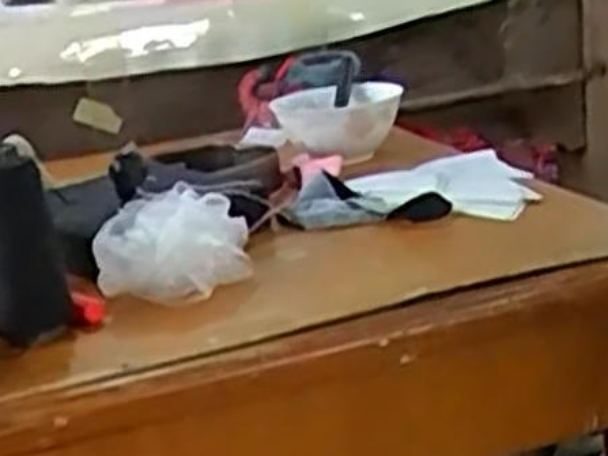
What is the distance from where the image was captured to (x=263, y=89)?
118.6 centimetres

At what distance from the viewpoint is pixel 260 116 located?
1.18 metres

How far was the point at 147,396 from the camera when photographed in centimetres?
58.2

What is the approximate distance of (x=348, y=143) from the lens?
3.315 ft

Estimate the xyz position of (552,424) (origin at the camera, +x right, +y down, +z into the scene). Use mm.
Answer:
(153, 120, 663)

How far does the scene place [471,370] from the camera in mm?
627

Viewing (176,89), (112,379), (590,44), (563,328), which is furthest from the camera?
(590,44)

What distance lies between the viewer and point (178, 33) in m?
1.25

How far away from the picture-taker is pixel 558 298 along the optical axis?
0.66 metres

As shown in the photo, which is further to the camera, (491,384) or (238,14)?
(238,14)

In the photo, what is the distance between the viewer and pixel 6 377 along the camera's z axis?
59.3 centimetres

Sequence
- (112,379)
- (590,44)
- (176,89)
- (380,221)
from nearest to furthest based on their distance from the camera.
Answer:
(112,379) → (380,221) → (176,89) → (590,44)

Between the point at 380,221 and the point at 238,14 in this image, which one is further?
the point at 238,14

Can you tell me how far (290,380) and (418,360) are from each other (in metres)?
0.07

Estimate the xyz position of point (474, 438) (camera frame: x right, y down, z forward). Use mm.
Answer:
(103, 128, 657)

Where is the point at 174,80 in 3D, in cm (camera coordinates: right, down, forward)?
(-14.5, -16.5, 123.4)

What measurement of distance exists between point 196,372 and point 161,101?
0.66 m

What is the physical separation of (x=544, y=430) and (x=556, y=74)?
868 millimetres

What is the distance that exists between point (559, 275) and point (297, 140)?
0.40 m

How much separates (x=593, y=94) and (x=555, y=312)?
867 millimetres

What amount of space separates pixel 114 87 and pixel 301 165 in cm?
35.3

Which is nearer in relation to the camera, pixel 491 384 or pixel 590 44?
pixel 491 384

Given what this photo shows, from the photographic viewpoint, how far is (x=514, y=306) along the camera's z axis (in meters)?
0.63
